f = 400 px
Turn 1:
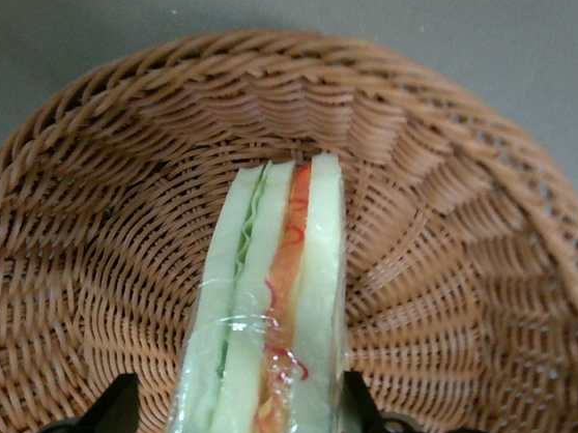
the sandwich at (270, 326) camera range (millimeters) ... 123
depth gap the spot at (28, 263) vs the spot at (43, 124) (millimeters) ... 35
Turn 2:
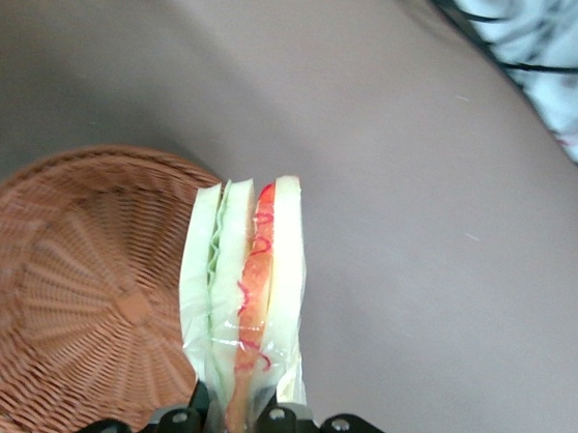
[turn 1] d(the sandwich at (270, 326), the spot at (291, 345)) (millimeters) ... 9
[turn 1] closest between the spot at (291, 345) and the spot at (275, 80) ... spot at (291, 345)
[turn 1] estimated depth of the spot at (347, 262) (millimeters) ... 192
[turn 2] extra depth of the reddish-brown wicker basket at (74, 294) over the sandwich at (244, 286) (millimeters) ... 228
